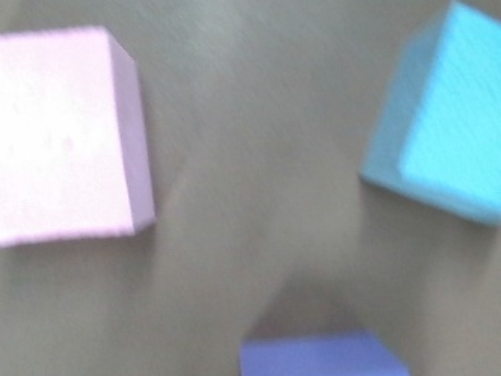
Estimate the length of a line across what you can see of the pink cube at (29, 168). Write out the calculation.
Actual size ≈ 6.3 cm
Endpoints: (17, 34), (37, 242)
Apparent size = √((37 − 17)² + (242 − 34)²) = 209 px
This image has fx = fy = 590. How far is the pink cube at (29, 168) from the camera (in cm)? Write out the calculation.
Depth = focal length × actual size / apparent size = 590 × 6.3 / 209 = 17.8 cm
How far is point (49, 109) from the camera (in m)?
0.179
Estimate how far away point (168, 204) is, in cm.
24.4
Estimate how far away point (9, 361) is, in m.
0.243
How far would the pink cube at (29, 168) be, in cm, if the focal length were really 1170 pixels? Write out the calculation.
Depth = focal length × actual size / apparent size = 1170 × 6.3 / 209 = 35.3 cm
